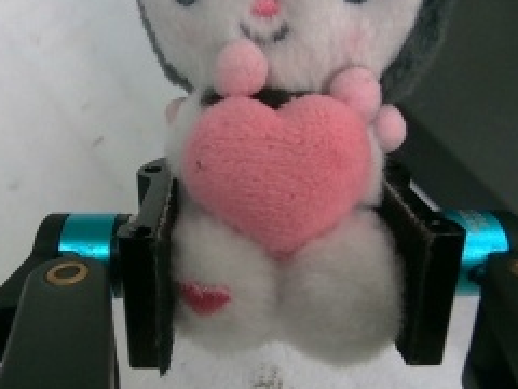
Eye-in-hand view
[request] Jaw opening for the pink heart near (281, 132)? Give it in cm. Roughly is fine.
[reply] about 3 centimetres
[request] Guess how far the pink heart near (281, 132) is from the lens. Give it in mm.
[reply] about 74 millimetres
